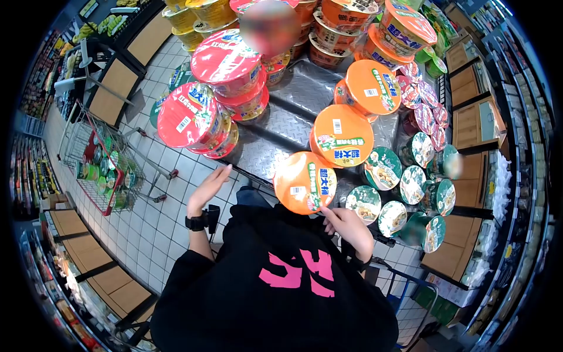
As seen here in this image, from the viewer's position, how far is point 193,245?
0.359 meters

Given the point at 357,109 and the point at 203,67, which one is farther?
the point at 357,109

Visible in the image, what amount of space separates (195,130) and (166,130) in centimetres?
7.0

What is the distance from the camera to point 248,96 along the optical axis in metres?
0.387

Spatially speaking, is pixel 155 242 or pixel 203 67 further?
pixel 155 242

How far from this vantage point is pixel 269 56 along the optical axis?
417 millimetres

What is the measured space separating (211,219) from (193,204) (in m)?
0.066

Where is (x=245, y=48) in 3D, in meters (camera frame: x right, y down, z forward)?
(-0.078, -0.241, 0.283)

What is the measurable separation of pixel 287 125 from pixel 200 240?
0.447 m

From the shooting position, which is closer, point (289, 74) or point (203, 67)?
point (203, 67)

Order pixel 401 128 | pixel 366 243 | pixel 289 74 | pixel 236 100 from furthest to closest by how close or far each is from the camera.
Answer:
1. pixel 401 128
2. pixel 289 74
3. pixel 236 100
4. pixel 366 243

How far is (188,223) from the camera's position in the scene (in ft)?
1.138

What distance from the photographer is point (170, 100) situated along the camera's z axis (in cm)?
31.7

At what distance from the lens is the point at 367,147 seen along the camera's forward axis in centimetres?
39.2

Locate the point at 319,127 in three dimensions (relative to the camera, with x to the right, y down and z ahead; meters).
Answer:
(0.076, -0.102, 0.391)

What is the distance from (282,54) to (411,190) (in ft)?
1.936

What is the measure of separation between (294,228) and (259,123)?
0.386m

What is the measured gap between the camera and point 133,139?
1.356 meters

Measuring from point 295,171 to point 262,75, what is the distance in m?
0.248

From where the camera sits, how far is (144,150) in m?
1.438

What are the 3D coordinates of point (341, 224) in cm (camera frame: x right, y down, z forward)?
(11.6, 10.6, 35.5)

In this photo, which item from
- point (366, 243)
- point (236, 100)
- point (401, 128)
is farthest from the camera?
point (401, 128)

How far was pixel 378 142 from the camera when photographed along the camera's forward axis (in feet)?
1.887
